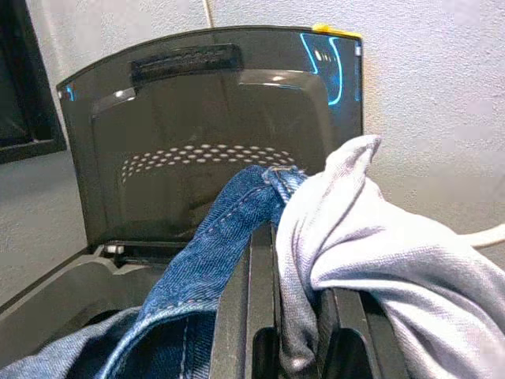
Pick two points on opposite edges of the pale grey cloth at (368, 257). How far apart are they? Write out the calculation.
True span ≈ 4.6 cm
Opposite edges: (278, 257), (484, 257)
Span in pixels = 484 - 278 = 206 px
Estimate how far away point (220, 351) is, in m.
0.063
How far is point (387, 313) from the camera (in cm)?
7.2
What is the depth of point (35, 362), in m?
0.129
